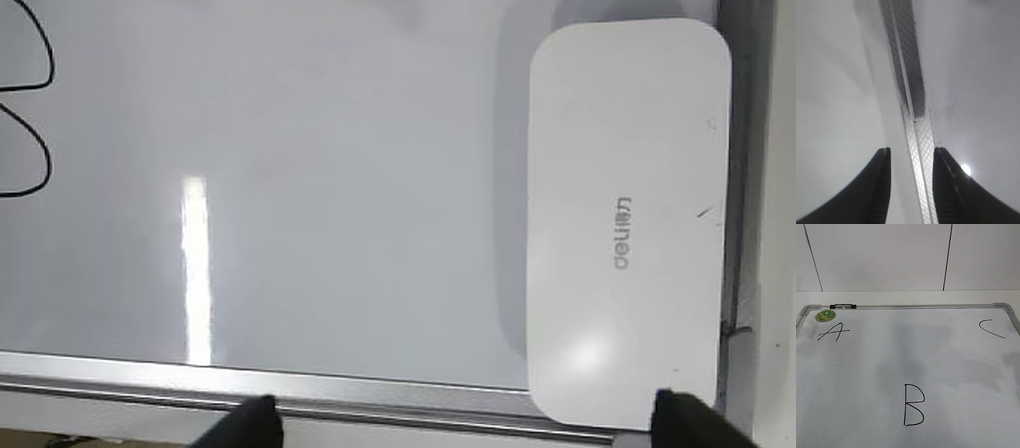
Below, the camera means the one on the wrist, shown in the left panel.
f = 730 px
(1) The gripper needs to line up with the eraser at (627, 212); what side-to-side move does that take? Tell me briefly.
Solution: Roughly 5.5 centimeters right for the eraser at (627, 212).
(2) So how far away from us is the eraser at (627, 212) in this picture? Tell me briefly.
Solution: 23.4 centimeters, roughly.
